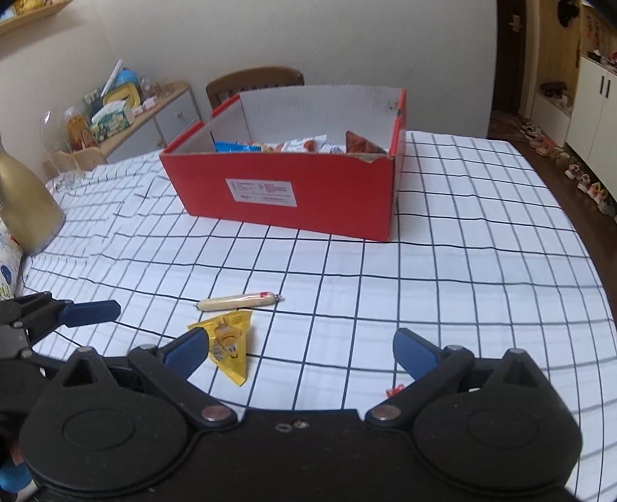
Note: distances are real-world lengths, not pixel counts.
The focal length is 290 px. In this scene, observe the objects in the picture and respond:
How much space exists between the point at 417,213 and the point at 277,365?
0.777 ft

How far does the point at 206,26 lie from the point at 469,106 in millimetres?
1125

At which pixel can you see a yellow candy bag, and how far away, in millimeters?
(230, 346), 228 millimeters

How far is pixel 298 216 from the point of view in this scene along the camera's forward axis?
1.046 feet

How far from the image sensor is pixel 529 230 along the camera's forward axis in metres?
0.28

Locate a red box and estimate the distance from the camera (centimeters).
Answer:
(293,193), 29.1 centimeters

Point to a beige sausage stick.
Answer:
(239, 302)

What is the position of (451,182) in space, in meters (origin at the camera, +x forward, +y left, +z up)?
(0.354, -0.210, 0.113)

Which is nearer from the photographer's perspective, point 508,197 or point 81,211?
point 508,197

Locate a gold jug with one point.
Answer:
(23, 205)

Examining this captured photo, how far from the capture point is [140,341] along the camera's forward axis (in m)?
0.27

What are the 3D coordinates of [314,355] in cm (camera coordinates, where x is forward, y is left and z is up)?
(23.7, -1.0, -7.9)

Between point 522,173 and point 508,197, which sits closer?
point 508,197

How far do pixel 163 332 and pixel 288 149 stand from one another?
0.861ft

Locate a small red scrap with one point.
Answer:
(395, 391)

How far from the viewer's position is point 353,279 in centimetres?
28.1

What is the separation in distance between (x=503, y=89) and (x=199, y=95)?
2.74 metres

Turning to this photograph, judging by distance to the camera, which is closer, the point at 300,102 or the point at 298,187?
the point at 298,187

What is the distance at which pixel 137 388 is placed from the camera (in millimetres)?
74

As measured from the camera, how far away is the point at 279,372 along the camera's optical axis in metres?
0.23

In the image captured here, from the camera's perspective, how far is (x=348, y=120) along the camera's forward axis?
0.41 metres

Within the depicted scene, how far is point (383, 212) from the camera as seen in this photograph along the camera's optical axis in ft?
0.89
